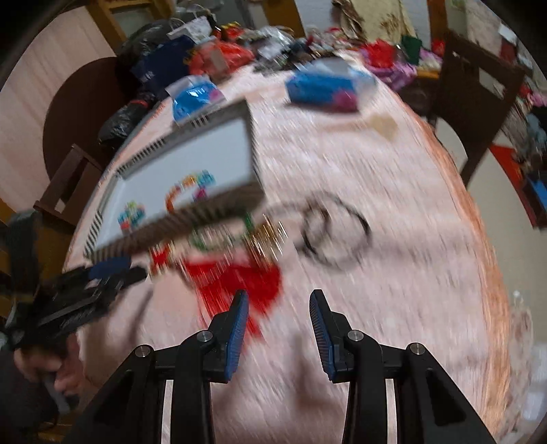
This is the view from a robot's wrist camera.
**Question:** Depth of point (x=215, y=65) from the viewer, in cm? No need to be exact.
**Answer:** ~49 cm

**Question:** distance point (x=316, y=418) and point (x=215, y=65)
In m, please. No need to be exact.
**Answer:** ~0.84 m

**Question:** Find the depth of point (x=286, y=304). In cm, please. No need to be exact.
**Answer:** ~17 cm

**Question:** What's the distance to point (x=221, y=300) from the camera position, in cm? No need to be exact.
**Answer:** ~18 cm

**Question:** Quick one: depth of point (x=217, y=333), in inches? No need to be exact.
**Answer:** ~3 in

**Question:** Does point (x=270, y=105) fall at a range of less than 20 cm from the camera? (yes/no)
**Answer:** No

